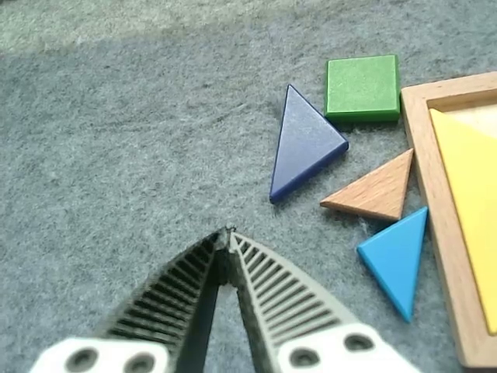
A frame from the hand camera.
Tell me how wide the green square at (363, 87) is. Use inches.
Approximately 1.4 inches.
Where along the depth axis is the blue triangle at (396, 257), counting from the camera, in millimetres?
Looks like 141 millimetres.
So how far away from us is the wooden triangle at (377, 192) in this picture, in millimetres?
Around 152 millimetres.
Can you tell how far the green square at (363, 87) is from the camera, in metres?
The depth is 0.171 metres.
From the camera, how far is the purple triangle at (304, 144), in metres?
The purple triangle at (304, 144) sits about 0.169 metres away.
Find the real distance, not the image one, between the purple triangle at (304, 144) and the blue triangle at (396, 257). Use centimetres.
About 6.4 centimetres, straight-line.
